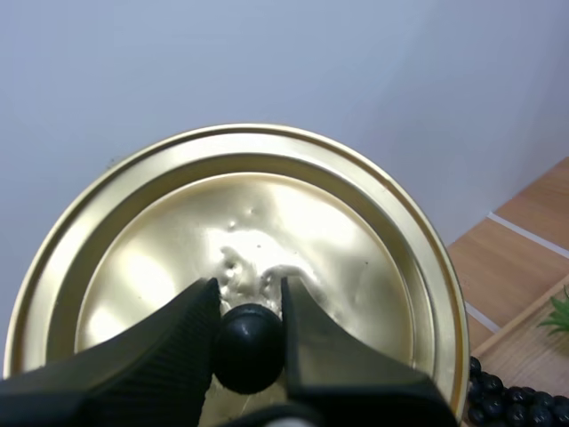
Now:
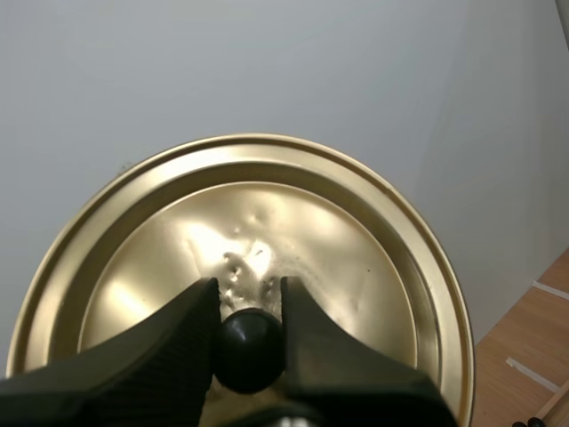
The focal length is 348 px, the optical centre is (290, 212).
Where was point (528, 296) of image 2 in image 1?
[481, 227]
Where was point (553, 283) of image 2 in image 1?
[510, 217]
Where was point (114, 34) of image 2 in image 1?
out of view
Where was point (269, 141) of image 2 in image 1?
moved
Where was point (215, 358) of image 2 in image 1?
on the gripper
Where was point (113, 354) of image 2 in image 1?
on the gripper
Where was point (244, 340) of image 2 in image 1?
moved
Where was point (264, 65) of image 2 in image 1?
out of view
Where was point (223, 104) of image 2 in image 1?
out of view
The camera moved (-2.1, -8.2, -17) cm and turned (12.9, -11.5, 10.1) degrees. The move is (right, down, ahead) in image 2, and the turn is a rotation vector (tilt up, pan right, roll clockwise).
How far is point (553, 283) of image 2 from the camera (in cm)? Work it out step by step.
Same point in image 1: (510, 217)
Lens distortion: small
Without the rotation = (510, 217) rotated by (-12.9, 11.5, -10.1) degrees = (633, 251)
Shift in x = 633 − 553 = 80 px
Pixels from centre = 633 − 290 = 343 px
Depth = (focal length × move right − pixels from centre × move ahead) / shift = (348 × (-2.1) − 343 × (-17)) / 80 = (-730.8 − (-5831)) / 80 = 5100.2 / 80 = 63.8 cm
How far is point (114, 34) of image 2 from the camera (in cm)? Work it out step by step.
Same point in image 1: out of view, so can't triangulate
Depth ≈ 34.1 cm
